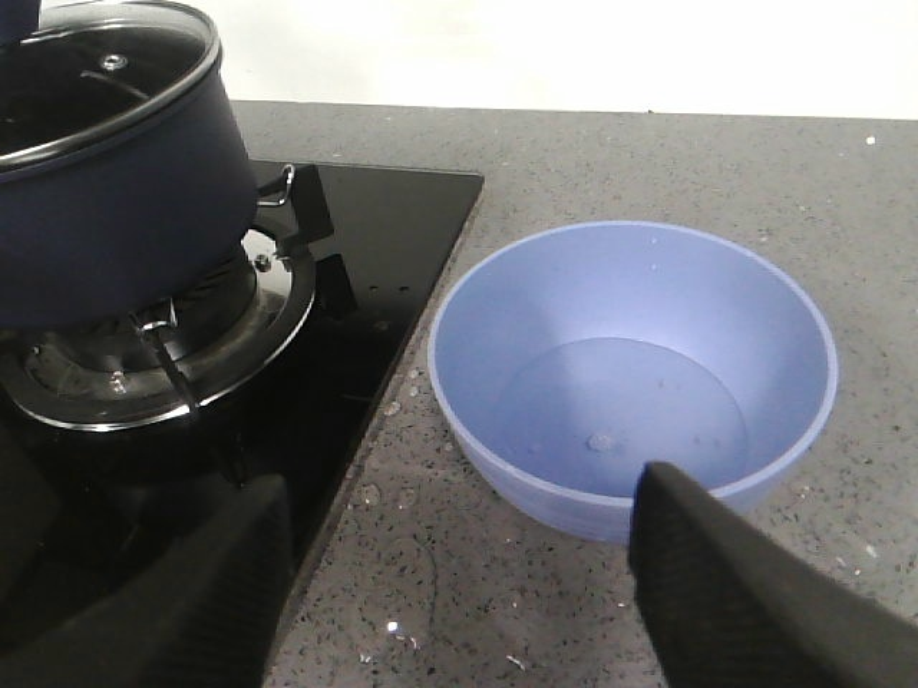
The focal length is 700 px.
[request] How far from the camera would you say the lighter blue bowl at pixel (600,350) is? Roughly is fine.
[reply] About 332 mm.
[request] Which way should you move, and how far in each direction, so you point directly at the pot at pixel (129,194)? Roughly is fine.
[reply] 132 mm to the left, 22 mm up.
[request] What lateral offset do the fingertips have to make up to be aligned with the lighter blue bowl? Roughly is fine.
[reply] 67 mm to the right.
[request] What is the distance between the camera and the pot? Roughly is fine.
[reply] About 283 mm.
